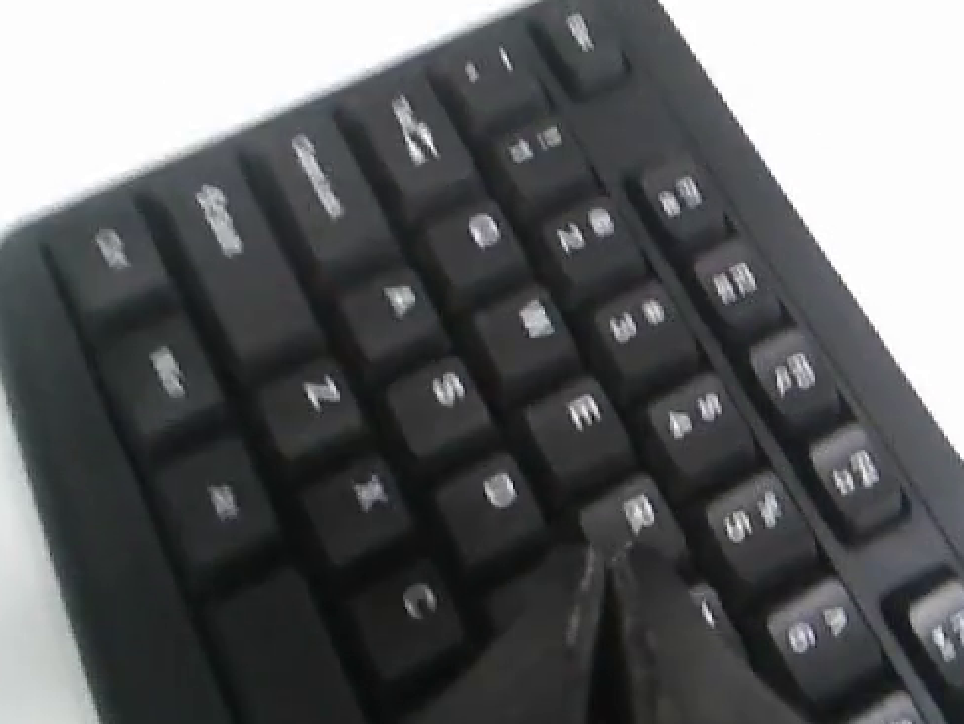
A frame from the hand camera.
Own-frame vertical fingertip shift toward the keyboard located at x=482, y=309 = Up.
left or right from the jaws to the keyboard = Left.
